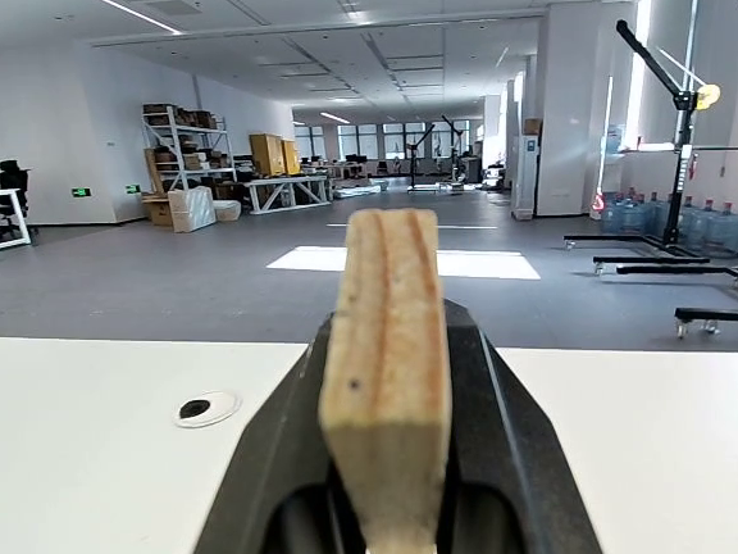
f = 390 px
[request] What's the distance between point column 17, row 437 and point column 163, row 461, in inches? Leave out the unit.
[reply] 5.9
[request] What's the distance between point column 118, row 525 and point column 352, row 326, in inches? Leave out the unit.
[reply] 11.7
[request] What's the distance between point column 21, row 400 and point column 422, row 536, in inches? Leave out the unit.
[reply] 20.0
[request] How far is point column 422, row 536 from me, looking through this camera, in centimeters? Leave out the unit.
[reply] 6.6
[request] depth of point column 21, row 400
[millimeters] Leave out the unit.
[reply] 414
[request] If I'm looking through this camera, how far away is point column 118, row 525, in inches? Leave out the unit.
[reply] 10.3
